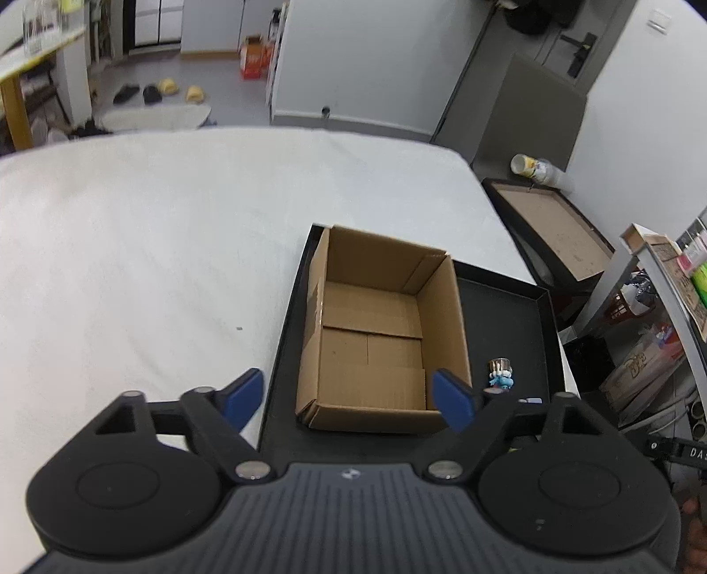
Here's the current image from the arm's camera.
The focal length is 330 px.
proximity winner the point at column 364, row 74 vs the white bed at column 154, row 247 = the white bed at column 154, row 247
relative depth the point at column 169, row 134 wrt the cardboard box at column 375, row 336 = 16.4 centimeters
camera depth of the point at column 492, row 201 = 71.3 centimeters
